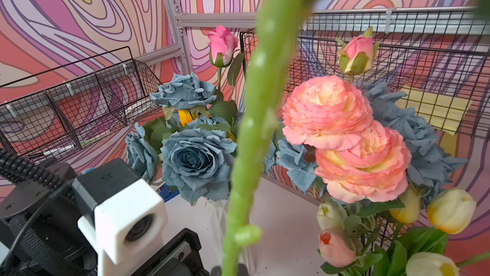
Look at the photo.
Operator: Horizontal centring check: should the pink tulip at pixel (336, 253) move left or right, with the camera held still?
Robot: Left
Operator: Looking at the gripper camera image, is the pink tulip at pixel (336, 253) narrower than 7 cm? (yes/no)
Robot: Yes
